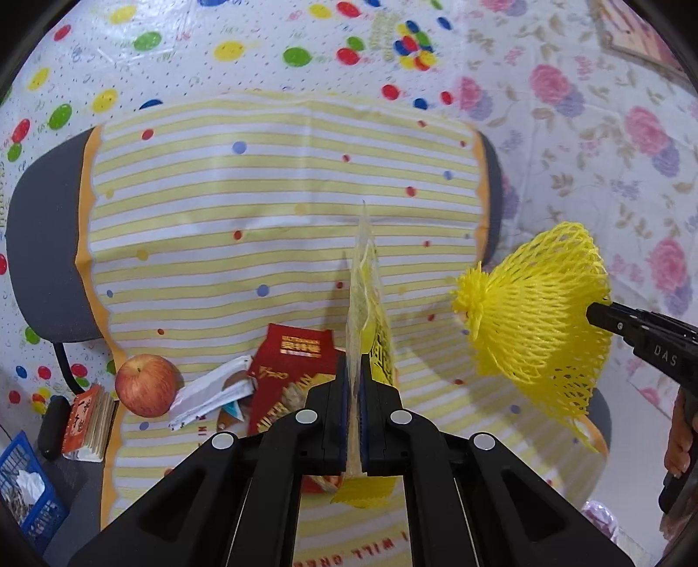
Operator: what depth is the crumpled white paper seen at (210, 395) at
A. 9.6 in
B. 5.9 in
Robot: A
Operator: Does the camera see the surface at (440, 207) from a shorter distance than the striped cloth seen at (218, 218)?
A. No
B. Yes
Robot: A
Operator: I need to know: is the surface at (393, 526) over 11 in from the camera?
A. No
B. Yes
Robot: A
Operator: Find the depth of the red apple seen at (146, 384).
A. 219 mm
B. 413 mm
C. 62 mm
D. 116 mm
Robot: A
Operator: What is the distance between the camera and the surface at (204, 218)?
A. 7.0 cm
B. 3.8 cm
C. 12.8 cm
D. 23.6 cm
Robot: D
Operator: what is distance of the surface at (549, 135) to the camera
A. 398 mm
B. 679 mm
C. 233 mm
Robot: A
